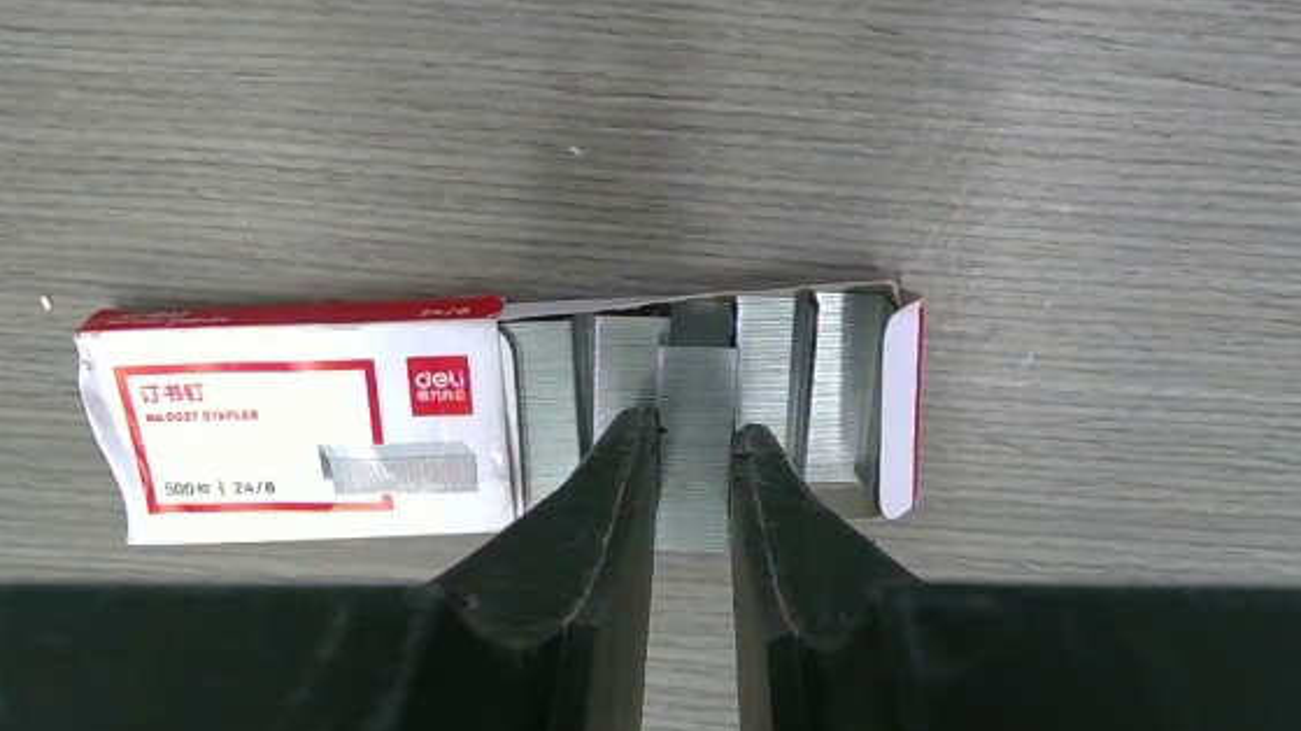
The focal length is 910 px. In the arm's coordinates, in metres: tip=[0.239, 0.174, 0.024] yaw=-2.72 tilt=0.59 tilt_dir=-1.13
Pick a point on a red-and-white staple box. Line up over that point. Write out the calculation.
Red-and-white staple box: pixel (299, 427)
Going straight down, the gripper lands at: (692, 428)
Error right in the picture ≈ -0.065 m
Error up in the picture ≈ 0.003 m
Picture right, in the arm's axes = (cos(yaw), sin(yaw)) = (cos(-2.72), sin(-2.72)) = (-0.912, -0.409)
Picture up, in the arm's axes = (-sin(yaw), cos(yaw)) = (0.409, -0.912)
Move = error right × picture right + error up × picture up = -0.065 × (-0.912, -0.409) + 0.003 × (0.409, -0.912) = (0.061, 0.024) m
Target = tip + move = (0.239, 0.174) + (0.061, 0.024) = (0.300, 0.198) m
Length of the move = √(0.061² + 0.024²) = 0.066 m
Lined up before moving (within 0.02 m)? 0.066 ≥ 0.02, so no
